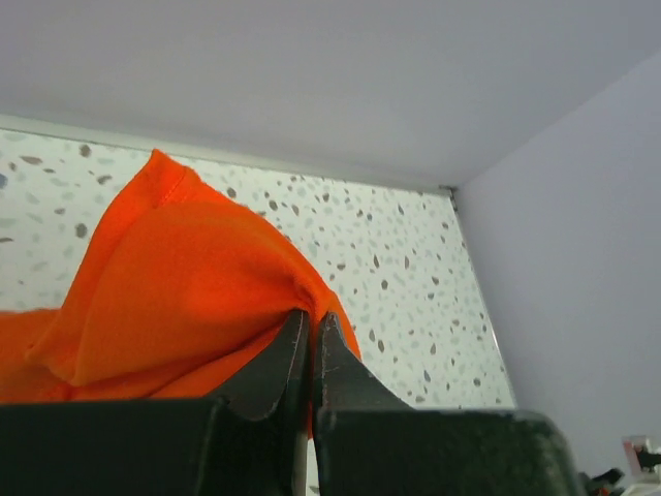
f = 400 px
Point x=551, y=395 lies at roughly 0.769 m from the camera.
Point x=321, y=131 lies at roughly 0.667 m from the camera.
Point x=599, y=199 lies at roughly 0.718 m from the camera.
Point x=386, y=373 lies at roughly 0.648 m from the camera.
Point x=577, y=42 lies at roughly 0.591 m from the camera.
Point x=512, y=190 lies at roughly 0.864 m from the camera.
